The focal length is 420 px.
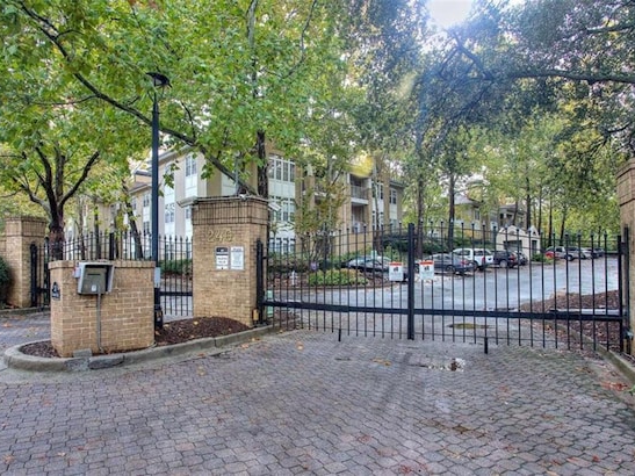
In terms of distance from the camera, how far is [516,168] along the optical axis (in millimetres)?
37152

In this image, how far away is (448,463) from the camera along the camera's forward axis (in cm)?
338

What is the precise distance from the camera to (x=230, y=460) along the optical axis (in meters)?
3.40

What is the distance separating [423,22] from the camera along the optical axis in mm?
9112

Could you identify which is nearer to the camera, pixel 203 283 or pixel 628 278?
pixel 628 278

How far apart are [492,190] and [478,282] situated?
19.3 metres

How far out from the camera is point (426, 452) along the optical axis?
11.7 ft

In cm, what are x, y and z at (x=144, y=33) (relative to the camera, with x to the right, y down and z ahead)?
(-289, -342, 702)

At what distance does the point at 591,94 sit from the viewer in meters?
10.7

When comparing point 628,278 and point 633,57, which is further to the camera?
point 633,57

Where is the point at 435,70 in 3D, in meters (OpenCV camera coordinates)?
(2.78, -3.94, 9.79)

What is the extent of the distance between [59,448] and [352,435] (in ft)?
8.30

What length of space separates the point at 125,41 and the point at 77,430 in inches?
229

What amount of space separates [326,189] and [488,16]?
1420cm

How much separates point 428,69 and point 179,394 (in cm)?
872

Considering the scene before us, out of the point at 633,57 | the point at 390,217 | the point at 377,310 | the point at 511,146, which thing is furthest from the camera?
the point at 390,217

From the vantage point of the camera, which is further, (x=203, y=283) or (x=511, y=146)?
(x=511, y=146)

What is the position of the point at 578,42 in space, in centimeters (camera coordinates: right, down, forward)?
(573, -429, 909)

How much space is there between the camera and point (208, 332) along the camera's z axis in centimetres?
764

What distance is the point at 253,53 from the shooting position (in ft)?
30.5

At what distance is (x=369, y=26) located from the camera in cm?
952

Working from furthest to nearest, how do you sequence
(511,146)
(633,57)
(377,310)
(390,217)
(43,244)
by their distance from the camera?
(390,217)
(511,146)
(43,244)
(633,57)
(377,310)

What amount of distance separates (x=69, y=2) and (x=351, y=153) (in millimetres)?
18152
